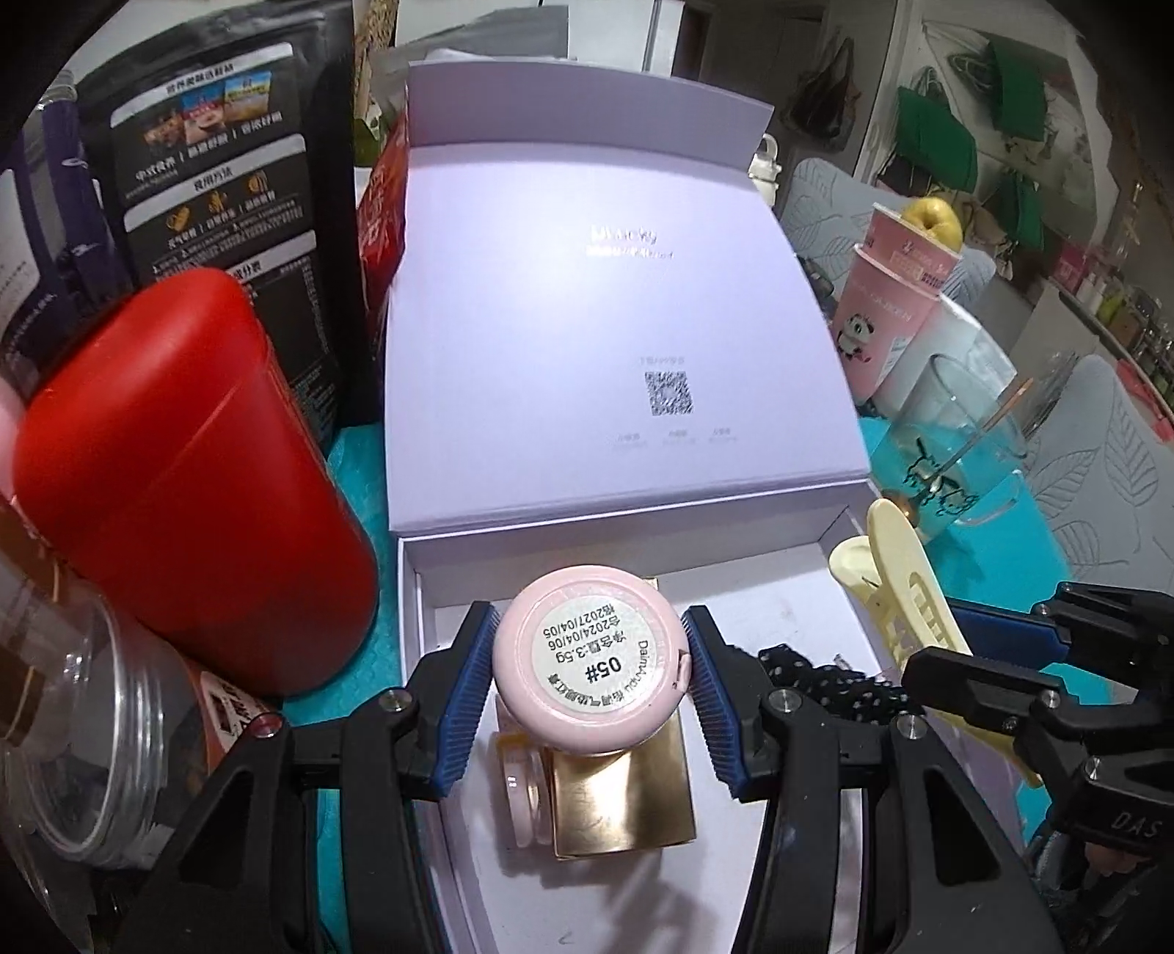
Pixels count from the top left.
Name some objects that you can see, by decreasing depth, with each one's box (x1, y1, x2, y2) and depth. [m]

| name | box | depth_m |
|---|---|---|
| pink paper cup | [831, 245, 938, 404] | 0.279 |
| pink paper cup | [864, 204, 960, 292] | 0.232 |
| clear glass mug | [871, 354, 1027, 542] | 0.178 |
| lavender gift box | [385, 60, 882, 954] | 0.177 |
| black polka dot scrunchie | [758, 644, 925, 724] | 0.132 |
| gold box | [547, 711, 696, 859] | 0.116 |

